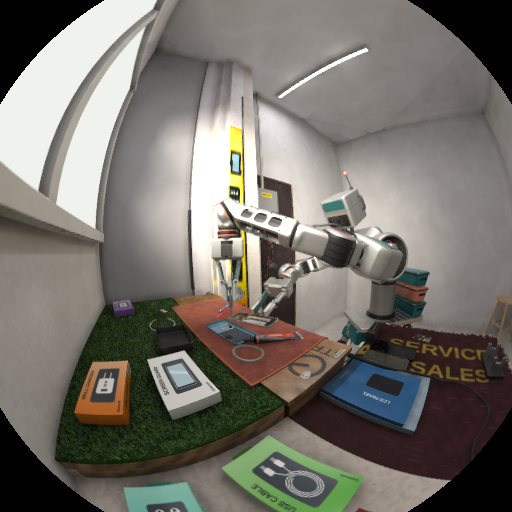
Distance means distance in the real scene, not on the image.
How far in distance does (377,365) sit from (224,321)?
1.482 feet

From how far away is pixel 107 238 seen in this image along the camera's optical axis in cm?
64.0

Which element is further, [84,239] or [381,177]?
[381,177]

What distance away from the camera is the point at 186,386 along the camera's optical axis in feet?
0.701

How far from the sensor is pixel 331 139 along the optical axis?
2.143 meters

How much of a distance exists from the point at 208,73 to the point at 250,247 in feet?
4.721

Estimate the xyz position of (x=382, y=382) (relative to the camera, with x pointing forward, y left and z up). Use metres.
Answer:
(0.222, -0.243, -0.243)

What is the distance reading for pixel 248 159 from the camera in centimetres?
99.0

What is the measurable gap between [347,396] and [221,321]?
0.420 metres

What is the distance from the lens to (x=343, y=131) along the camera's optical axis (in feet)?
6.184

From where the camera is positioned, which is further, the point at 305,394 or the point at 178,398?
the point at 305,394

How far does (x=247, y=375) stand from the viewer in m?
0.278

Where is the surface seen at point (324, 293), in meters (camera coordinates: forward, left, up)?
(1.971, -0.805, -0.440)

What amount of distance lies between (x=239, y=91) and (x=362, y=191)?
200.5 centimetres

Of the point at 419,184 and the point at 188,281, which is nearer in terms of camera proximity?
the point at 188,281

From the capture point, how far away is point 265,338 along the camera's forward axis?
0.395 meters

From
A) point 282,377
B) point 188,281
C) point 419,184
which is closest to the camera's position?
point 282,377

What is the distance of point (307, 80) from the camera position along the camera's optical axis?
1.053m

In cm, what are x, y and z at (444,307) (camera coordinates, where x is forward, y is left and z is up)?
(121.5, -224.7, -61.4)

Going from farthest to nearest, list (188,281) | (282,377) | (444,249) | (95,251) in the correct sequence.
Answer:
(444,249) > (188,281) > (95,251) > (282,377)

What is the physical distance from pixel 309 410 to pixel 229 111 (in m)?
1.409

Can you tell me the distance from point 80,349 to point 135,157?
2.916 feet

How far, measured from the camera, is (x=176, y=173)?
83.8cm
